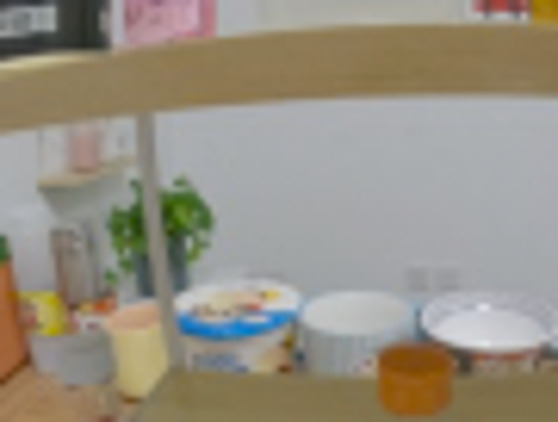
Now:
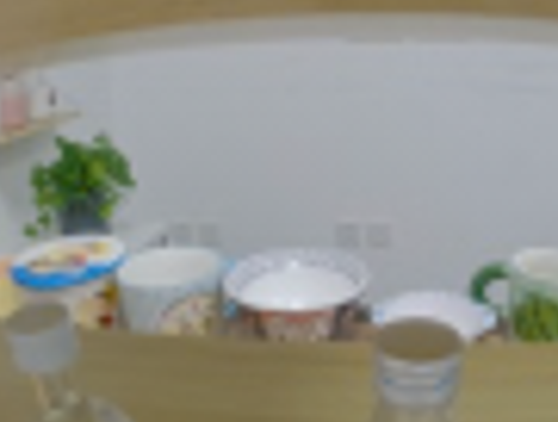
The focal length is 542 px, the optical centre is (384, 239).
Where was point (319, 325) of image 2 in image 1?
[526, 364]
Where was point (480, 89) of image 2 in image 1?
[545, 133]
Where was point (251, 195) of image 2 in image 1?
[319, 241]
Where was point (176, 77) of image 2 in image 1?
[242, 122]
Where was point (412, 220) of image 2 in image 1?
[480, 263]
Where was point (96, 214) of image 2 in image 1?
[178, 259]
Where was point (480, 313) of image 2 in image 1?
out of view
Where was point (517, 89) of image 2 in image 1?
out of view
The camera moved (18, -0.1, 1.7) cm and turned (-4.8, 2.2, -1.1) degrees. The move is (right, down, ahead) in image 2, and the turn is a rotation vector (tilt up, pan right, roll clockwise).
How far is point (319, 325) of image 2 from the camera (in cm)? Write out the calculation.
In image 1: (526, 364)
Lens distortion: too large to triangulate
Depth ≈ 51.1 cm
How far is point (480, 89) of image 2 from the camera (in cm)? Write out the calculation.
In image 1: (545, 133)
Lens distortion: too large to triangulate
Depth ≈ 184.1 cm
